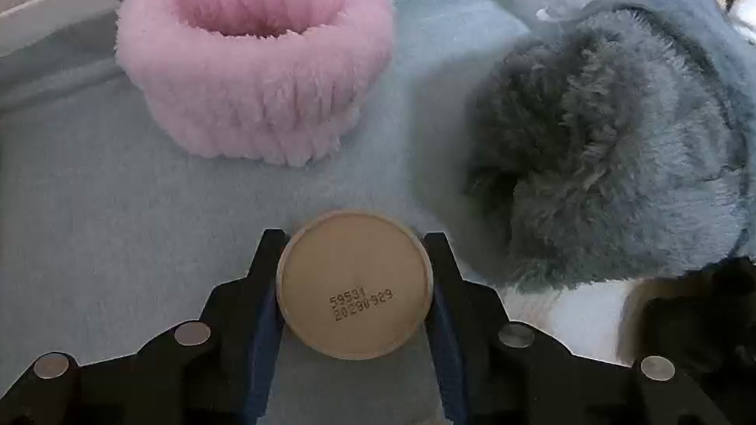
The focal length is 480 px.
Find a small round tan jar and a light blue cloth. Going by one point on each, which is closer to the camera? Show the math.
Small round tan jar: pixel (353, 285), depth ~ 9.2 cm
Light blue cloth: pixel (106, 194), depth ~ 11.2 cm
Comparison: 9.2 < 11.2
Closer: small round tan jar
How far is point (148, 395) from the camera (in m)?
0.058
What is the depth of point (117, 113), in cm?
12.3
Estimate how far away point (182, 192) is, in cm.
11.2
